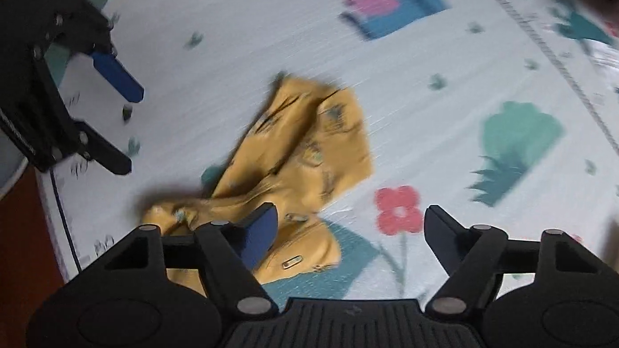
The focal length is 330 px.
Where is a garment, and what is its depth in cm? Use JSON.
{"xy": [305, 151], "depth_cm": 34.6}
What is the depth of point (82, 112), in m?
0.308
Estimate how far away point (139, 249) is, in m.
0.073
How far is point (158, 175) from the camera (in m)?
0.304
